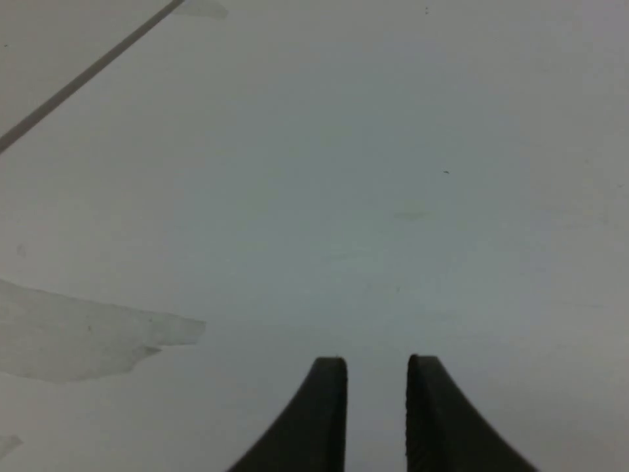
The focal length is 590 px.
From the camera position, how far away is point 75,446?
241 mm

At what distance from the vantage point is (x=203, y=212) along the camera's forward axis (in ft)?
1.12

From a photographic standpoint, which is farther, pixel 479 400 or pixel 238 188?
pixel 238 188

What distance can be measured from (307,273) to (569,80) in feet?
0.93

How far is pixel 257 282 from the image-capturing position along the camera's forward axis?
301 mm

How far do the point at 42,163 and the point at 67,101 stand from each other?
0.245 feet

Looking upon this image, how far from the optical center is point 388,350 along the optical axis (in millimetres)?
268

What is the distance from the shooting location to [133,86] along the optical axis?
44.7 cm

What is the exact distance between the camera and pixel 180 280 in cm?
30.4

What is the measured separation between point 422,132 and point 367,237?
0.11m

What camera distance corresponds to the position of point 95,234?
331 millimetres

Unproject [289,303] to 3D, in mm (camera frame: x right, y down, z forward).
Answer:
(-12, 33, 291)

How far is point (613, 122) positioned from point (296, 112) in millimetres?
222

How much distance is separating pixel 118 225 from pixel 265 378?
13.2 cm

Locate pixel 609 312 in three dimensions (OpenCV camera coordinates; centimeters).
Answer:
(14.3, 3.7, 27.9)

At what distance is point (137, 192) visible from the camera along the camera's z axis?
1.167 ft

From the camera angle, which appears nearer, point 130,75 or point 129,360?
point 129,360

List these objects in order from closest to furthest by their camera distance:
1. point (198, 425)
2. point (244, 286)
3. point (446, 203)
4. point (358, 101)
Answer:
point (198, 425) → point (244, 286) → point (446, 203) → point (358, 101)

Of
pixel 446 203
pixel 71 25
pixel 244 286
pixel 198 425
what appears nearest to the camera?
pixel 198 425

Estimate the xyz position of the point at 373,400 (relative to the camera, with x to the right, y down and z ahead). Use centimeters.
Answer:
(2.5, 7.0, 25.0)

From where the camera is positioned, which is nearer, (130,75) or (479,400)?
(479,400)

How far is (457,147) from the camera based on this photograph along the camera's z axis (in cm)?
38.3

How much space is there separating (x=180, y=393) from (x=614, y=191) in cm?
27.0
